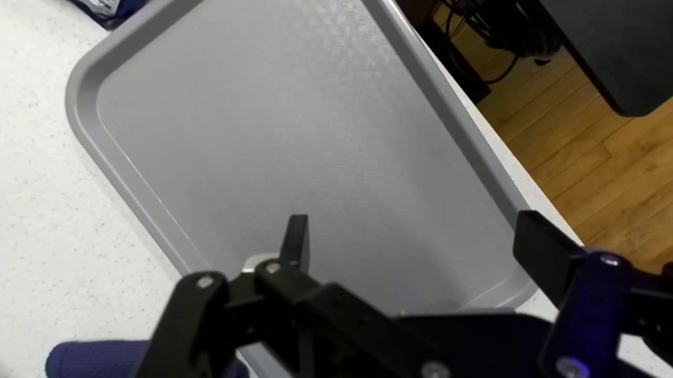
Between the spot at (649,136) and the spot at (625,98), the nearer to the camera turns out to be the spot at (625,98).
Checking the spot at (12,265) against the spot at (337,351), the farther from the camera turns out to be the spot at (12,265).
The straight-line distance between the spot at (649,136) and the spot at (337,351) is 1.47 m.
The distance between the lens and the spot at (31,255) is 0.39 m.
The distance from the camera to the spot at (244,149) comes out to 0.36 m.
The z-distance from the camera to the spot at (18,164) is 0.38 m.
